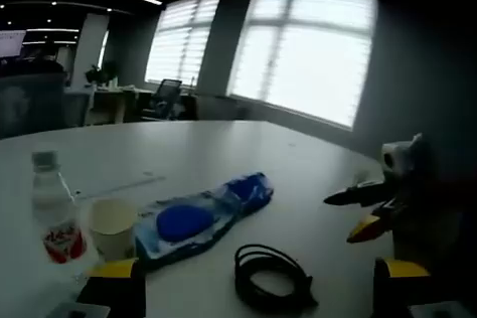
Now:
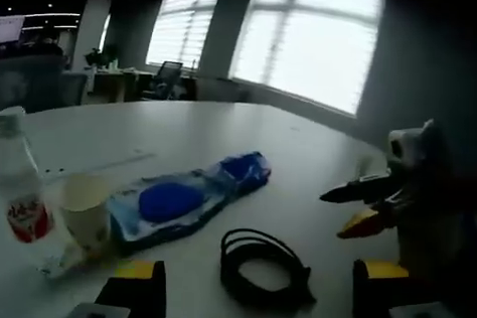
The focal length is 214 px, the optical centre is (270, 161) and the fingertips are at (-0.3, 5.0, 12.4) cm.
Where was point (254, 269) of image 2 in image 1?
[263, 279]
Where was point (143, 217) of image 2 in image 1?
[161, 237]
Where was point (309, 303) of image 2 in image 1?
[311, 306]
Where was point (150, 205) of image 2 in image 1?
[167, 226]
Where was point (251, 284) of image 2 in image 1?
[262, 291]
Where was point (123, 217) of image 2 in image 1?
[145, 238]
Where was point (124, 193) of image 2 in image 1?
[143, 215]
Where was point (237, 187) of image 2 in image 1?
[243, 208]
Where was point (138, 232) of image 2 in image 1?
[159, 251]
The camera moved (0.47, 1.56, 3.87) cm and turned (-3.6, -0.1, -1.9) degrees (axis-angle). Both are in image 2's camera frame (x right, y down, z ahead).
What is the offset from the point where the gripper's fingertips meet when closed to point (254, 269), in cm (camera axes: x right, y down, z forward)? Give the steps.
Same point in image 1: (263, 279)
Lens distortion: too large to triangulate
Depth by eye ≈ 23.4 cm
Right of the camera ≈ -1.9 cm
Down from the camera ≈ 13.0 cm
Offset = (right, down, depth) - fingertips = (-1.9, 13.0, 23.4) - (-0.3, 5.0, 12.4) = (-1.6, 8.0, 11.0) cm
Is that point where the fingertips would close? no
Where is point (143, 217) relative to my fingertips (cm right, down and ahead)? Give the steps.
Same point in image 1: (161, 237)
Lens distortion: too large to triangulate
Depth by eye ≈ 23.7 cm
Right of the camera ≈ -16.7 cm
Down from the camera ≈ 7.3 cm
Offset = (right, down, depth) - fingertips = (-16.7, 7.3, 23.7) - (-0.3, 5.0, 12.4) = (-16.4, 2.3, 11.3) cm
Is that point where the fingertips would close? no
